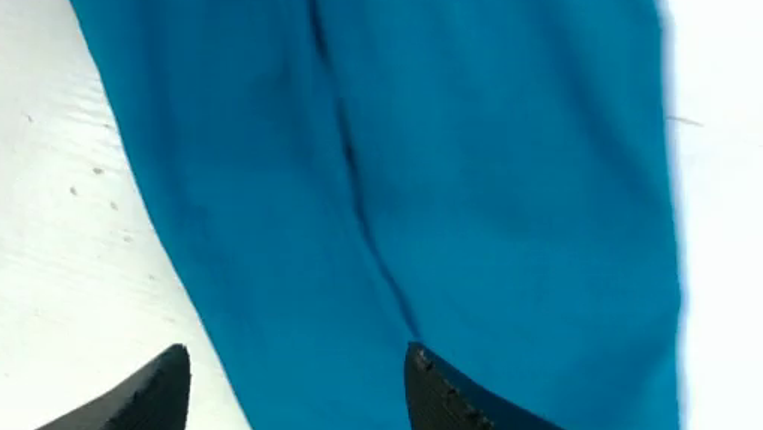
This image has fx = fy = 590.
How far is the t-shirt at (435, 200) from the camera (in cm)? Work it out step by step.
True size ≈ 19.9 cm
Opposite edges: (151, 222), (672, 182)
Apparent size = √((672 − 151)² + (222 − 182)²) = 523 px
Distance from the camera = focal length × true size / apparent size = 590 × 19.9 / 523 = 22.4 cm
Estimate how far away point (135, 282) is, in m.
0.259
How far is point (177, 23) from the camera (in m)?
0.202
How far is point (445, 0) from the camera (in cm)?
18.9
